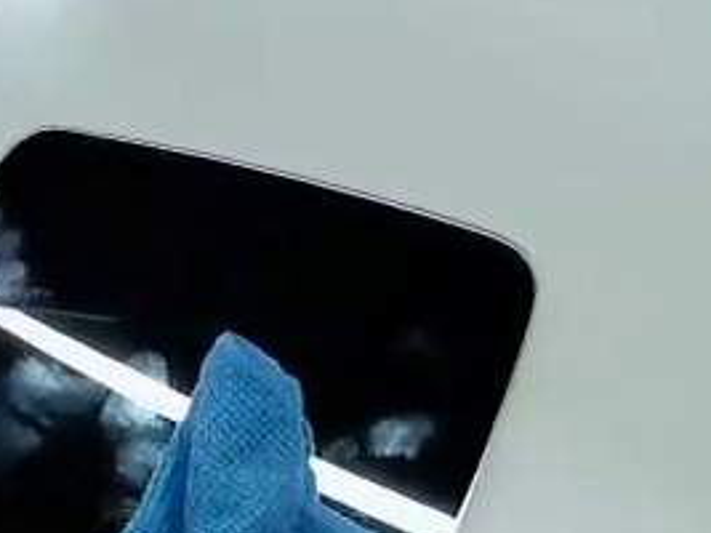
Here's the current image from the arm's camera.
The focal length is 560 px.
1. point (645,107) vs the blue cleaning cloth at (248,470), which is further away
I think point (645,107).
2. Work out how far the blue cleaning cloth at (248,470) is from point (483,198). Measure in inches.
roughly 5.4 inches
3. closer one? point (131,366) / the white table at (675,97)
Point (131,366) is nearer the lens.
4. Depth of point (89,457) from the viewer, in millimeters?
Its depth is about 142 millimeters.
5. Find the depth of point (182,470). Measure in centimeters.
It's about 10.4 centimeters away.
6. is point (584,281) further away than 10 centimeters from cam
Yes.
